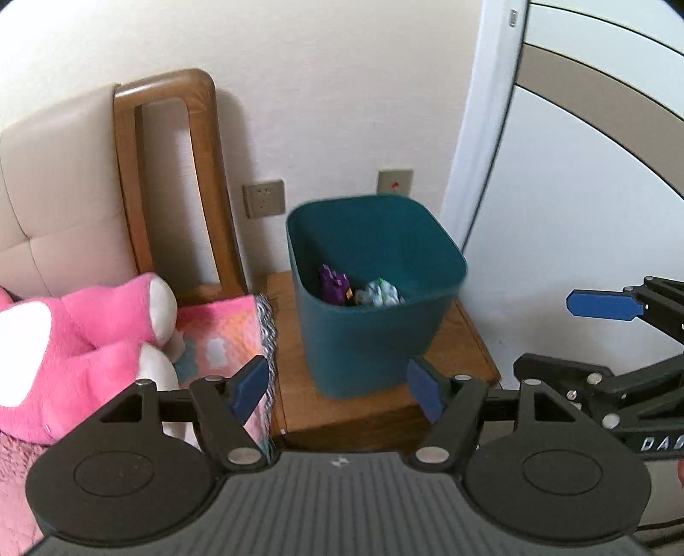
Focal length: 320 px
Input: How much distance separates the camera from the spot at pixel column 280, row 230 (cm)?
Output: ~69.6 cm
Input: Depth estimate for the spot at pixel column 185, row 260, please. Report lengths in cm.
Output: ~60.1 cm
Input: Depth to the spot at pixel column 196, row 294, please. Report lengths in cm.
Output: ~61.4 cm
